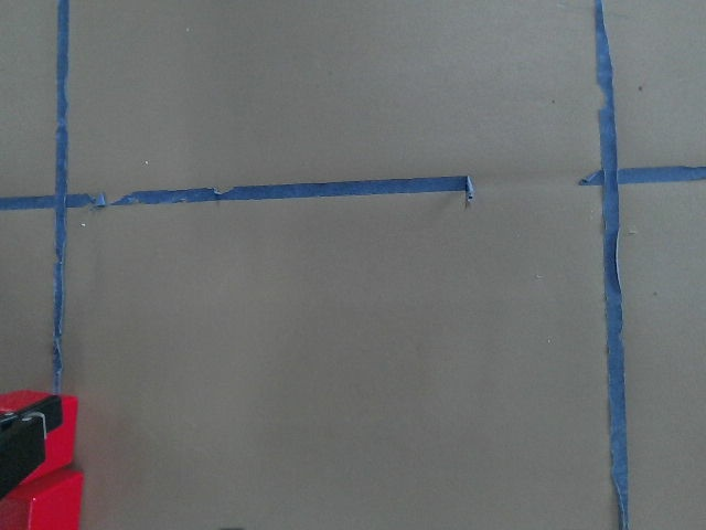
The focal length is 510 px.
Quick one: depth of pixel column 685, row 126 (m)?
0.33 m, roughly.

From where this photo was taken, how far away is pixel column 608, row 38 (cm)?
34 cm.

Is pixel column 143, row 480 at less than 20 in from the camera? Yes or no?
Yes.

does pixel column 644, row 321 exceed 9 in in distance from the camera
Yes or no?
Yes.

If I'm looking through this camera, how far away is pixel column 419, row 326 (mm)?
Roughly 346 mm from the viewpoint.

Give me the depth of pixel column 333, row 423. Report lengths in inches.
The camera is 14 in from pixel column 333, row 423.

